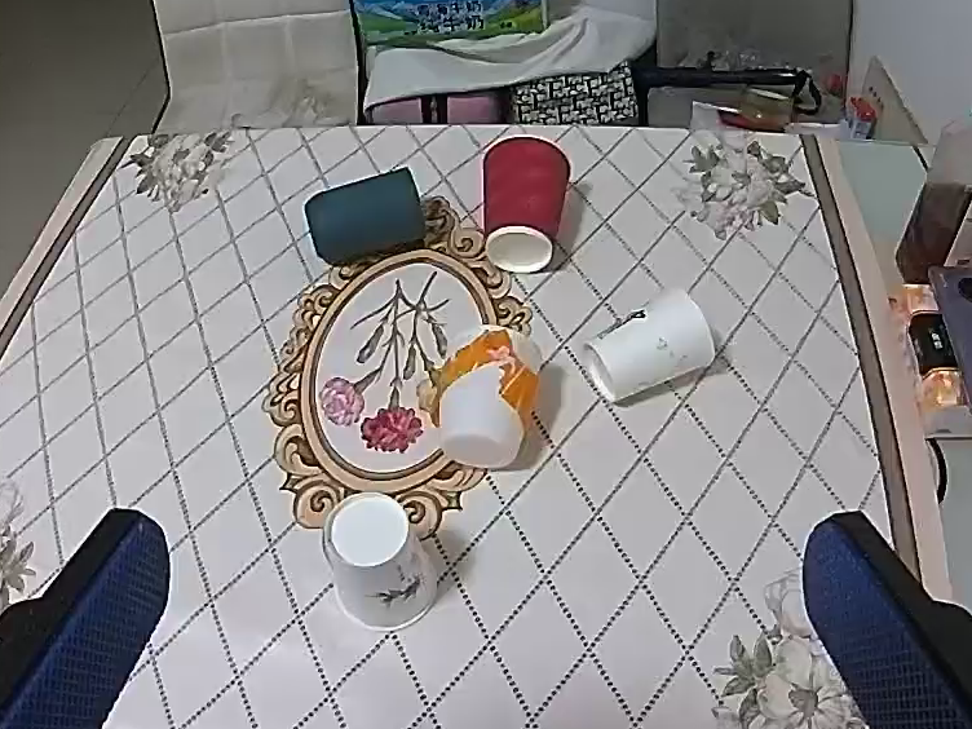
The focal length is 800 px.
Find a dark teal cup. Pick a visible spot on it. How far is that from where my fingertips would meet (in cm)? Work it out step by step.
Where the fingertips would meet: pixel (485, 511), depth ~ 12.9 cm
Dark teal cup: pixel (363, 213), depth ~ 72.1 cm
Forward = object depth - fingertip depth = 72.1 - 12.9 = 59.2 cm
Right of the fingertips ~ -10.6 cm
Down from the fingertips ~ -10.8 cm
Distance = sqrt(forward**2 + right**2 + down**2) = sqrt(59.2**2 + (-10.6)**2 + (-10.8)**2) = 61.1 cm
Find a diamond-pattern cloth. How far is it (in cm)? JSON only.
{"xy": [619, 644], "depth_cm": 49.4}
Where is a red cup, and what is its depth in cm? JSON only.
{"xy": [525, 200], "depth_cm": 71.2}
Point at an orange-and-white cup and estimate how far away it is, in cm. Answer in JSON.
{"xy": [486, 394], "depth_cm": 56.5}
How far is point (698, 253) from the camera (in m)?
0.743
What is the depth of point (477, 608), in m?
0.519
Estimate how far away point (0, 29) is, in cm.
286.3
